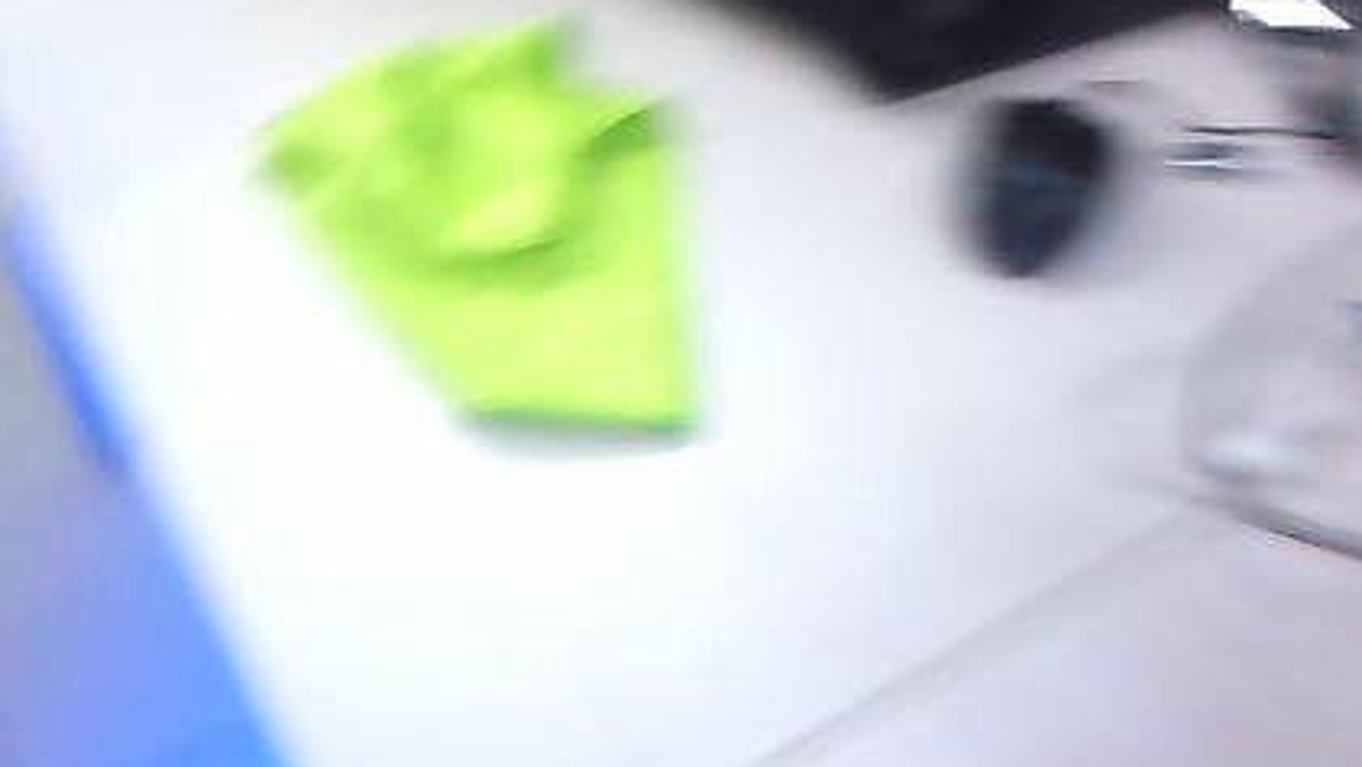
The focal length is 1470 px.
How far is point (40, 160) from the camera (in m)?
0.666
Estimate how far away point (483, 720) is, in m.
0.488
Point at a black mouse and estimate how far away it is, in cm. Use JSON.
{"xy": [1046, 153], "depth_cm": 62.7}
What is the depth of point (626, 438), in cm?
56.6
